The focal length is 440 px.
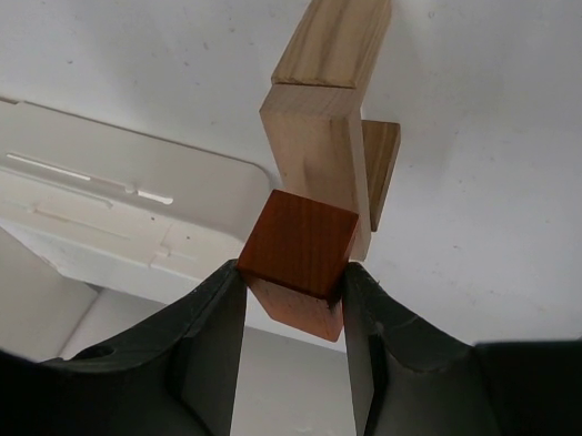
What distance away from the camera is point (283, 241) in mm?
131

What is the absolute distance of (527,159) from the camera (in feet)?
0.699

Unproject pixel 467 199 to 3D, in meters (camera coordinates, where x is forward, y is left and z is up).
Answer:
(0.253, -0.104, 0.011)

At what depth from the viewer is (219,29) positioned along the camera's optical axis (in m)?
0.211

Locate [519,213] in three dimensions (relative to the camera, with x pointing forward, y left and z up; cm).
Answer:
(24.8, -13.4, 0.3)

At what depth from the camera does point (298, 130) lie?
5.50 inches

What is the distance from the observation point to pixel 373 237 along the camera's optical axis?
323mm

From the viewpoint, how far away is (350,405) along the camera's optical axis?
25.17 inches

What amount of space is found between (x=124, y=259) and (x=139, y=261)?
0.040 feet

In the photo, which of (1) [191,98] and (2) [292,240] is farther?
(1) [191,98]

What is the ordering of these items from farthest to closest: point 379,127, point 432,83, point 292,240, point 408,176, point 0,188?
1. point 0,188
2. point 408,176
3. point 379,127
4. point 432,83
5. point 292,240

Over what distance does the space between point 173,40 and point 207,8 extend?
3.3 cm

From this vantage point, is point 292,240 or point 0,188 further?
point 0,188

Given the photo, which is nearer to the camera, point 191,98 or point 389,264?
point 191,98

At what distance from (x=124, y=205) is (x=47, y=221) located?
0.141m

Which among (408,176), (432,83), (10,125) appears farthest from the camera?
(10,125)

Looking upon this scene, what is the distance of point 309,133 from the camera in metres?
0.139

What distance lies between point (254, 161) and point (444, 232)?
13.6 cm

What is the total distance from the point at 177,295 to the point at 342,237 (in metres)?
0.533

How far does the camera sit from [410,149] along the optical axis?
9.26 inches

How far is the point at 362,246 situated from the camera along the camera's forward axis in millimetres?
186

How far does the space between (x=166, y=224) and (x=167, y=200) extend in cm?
9.9

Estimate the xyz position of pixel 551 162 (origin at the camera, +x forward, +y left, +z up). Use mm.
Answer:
(210, -130, 28)
